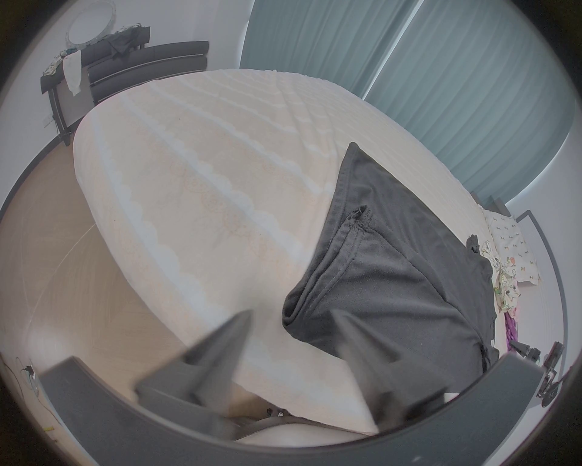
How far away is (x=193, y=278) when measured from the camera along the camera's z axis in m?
0.093

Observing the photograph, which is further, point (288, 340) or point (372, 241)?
point (372, 241)

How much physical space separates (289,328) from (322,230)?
0.086m

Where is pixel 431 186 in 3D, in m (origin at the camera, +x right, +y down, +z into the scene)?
(0.425, -0.140, 0.362)

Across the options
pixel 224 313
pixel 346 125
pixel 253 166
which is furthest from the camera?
pixel 346 125

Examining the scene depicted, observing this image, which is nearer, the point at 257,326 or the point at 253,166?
the point at 257,326

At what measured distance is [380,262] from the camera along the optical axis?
0.135m

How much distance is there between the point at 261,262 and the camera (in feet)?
0.372

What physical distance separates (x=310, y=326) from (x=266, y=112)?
1.076 feet

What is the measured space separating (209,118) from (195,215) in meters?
0.180

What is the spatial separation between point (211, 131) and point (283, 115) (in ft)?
0.481

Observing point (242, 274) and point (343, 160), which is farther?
point (343, 160)

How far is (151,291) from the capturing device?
0.081 metres

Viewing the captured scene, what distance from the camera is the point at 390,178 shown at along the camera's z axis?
236mm

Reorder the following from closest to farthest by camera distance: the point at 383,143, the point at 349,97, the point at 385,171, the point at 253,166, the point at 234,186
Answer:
the point at 234,186
the point at 253,166
the point at 385,171
the point at 383,143
the point at 349,97

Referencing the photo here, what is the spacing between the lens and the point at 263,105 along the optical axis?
0.866 feet

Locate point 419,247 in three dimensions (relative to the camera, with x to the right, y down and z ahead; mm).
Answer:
(165, 18, 164)

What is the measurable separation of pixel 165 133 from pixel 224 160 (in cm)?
10.5

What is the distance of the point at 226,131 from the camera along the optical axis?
7.16 inches

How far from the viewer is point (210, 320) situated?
8.5 cm

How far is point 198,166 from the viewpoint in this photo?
14.0cm

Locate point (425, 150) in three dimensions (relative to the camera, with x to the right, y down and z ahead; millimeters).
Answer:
(851, -521, 721)
